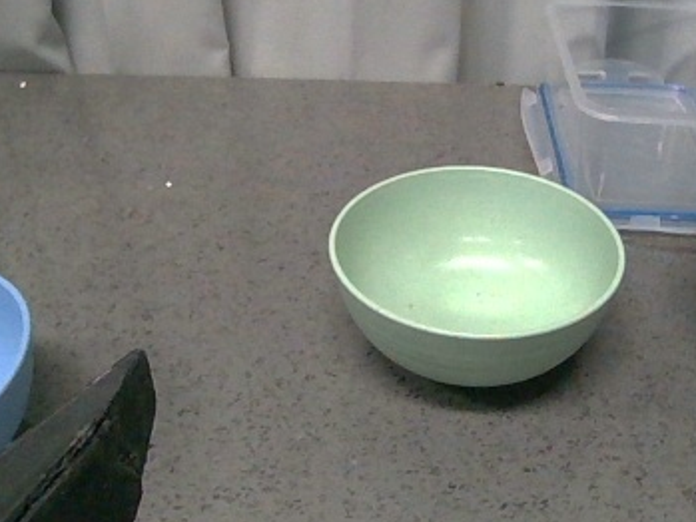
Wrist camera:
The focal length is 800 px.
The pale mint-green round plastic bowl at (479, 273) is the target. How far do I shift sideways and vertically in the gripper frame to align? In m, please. Right 0.036 metres, then down 0.186 metres.
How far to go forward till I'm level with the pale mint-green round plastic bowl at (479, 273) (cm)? 27.8 centimetres.
